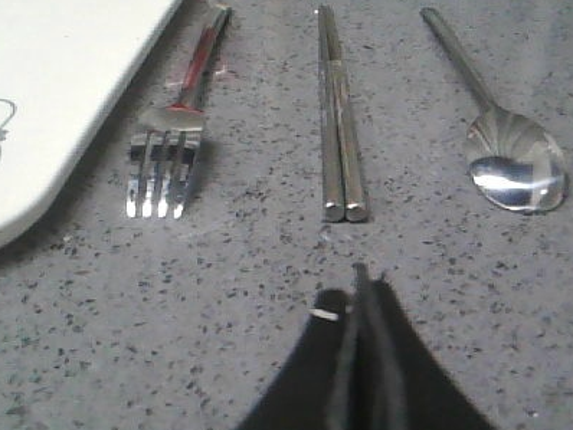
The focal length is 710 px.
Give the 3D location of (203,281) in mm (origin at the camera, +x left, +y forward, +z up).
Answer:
(24, 213, -19)

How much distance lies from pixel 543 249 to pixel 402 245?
1.78 inches

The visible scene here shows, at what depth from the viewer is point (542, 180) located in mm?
248

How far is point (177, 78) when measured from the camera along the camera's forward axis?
0.316 meters

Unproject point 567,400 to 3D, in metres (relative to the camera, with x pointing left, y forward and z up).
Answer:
(-0.071, 0.179, -0.046)

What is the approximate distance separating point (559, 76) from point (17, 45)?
0.252 meters

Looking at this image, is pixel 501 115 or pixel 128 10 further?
pixel 128 10

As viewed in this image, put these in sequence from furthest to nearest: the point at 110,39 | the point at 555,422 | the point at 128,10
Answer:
the point at 128,10 → the point at 110,39 → the point at 555,422

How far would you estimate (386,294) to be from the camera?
0.364 ft

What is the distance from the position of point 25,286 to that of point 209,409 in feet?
0.229

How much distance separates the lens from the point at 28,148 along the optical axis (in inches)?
10.47

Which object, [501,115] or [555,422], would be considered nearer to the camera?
[555,422]

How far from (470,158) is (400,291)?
0.077 m

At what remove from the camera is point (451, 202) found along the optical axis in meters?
0.243

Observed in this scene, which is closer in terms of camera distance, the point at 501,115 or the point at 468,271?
the point at 468,271

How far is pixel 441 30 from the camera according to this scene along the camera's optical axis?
0.352 meters

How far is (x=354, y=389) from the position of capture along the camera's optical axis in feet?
0.294

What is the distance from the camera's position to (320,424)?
0.077 metres

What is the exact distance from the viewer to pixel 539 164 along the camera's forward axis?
0.255m

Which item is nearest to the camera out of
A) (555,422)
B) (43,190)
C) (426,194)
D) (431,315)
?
(555,422)

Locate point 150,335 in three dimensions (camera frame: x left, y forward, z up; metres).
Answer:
(0.036, 0.197, -0.032)

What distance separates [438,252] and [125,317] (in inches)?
3.74

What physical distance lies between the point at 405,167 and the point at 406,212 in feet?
0.089
